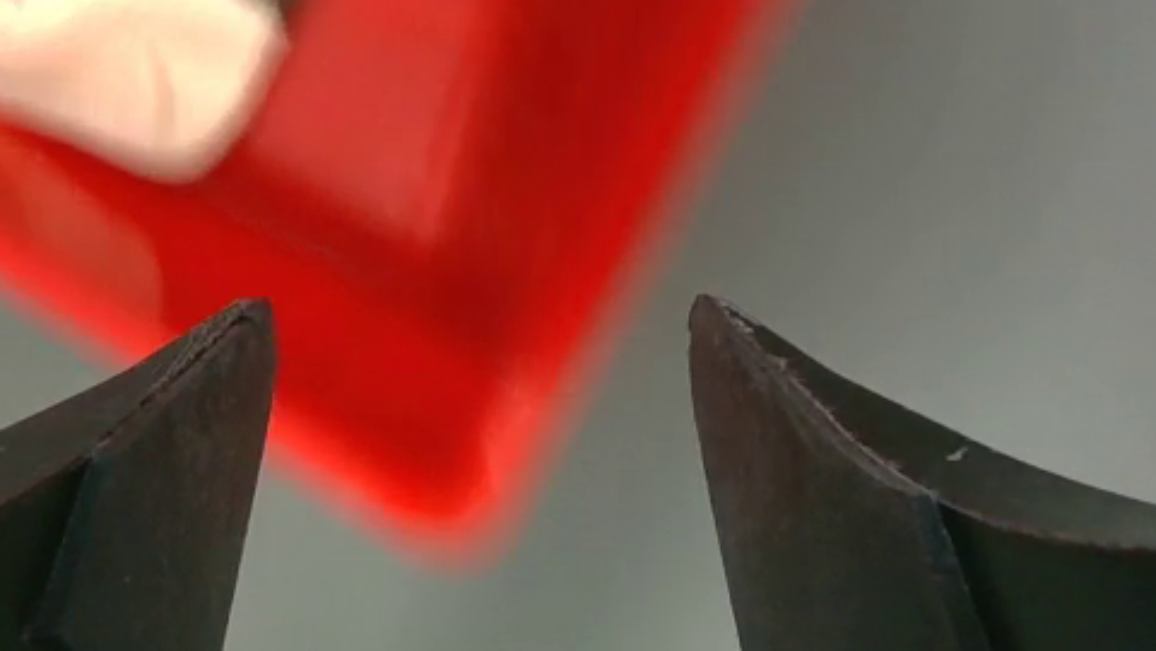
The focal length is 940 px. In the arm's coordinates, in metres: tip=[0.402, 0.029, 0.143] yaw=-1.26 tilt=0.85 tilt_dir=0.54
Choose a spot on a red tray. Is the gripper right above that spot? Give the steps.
Red tray: at (509, 201)
Where the gripper would land: (592, 249)
Error right in the image ≈ -0.024 m
Error up in the image ≈ 0.013 m
Image right, in the arm's axes = (cos(yaw), sin(yaw)) = (cos(-1.26), sin(-1.26)) = (0.306, -0.952)
Image up, in the arm's axes = (-sin(yaw), cos(yaw)) = (0.952, 0.306)
Move = error right × image right + error up × image up = -0.024 × (0.306, -0.952) + 0.013 × (0.952, 0.306) = (0.005, 0.027) m
Target = tip + move = (0.402, 0.029) + (0.005, 0.027) = (0.407, 0.056) m
Length of the move = √(0.005² + 0.027²) = 0.027 m
Lined up (within 0.02 m)? 0.027 ≥ 0.02, so no
